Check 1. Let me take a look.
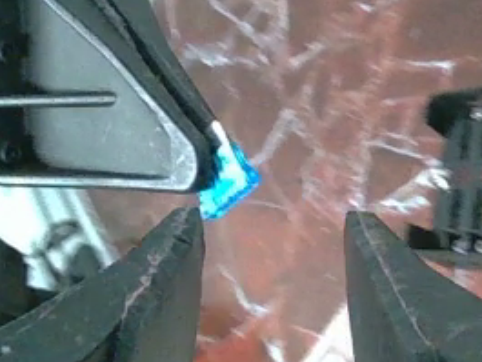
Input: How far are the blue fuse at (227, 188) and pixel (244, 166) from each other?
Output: 0.007 m.
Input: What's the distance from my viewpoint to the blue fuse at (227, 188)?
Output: 0.173 m.
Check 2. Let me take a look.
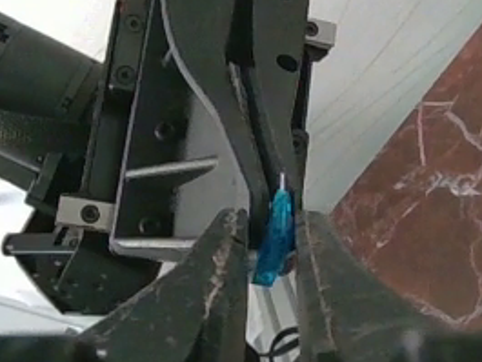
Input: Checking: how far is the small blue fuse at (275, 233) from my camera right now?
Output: 0.149 m.
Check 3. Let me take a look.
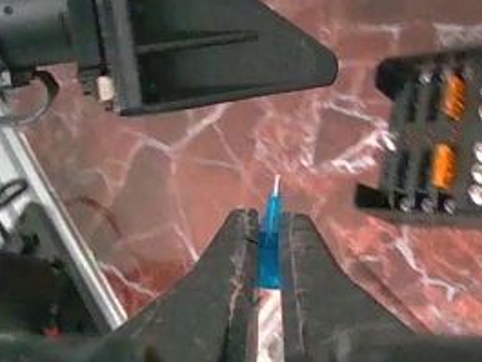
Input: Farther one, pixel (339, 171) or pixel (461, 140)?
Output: Pixel (339, 171).
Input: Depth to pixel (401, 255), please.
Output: 0.370 m.
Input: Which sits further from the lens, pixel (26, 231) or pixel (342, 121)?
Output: Pixel (26, 231).
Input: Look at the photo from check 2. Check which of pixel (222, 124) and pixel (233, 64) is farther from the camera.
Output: Pixel (233, 64).
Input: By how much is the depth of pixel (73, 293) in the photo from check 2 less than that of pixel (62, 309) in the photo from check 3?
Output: 0.196 m.
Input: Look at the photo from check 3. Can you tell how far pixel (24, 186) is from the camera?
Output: 0.617 m.
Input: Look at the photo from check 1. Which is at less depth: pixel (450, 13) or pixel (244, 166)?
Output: Pixel (244, 166).
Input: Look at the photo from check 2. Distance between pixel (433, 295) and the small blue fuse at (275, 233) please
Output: 0.427 m.
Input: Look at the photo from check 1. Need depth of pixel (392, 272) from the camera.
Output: 0.105 m.
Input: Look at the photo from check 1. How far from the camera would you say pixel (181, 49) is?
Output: 0.635 m.
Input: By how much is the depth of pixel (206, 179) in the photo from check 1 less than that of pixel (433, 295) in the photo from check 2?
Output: 0.372 m.
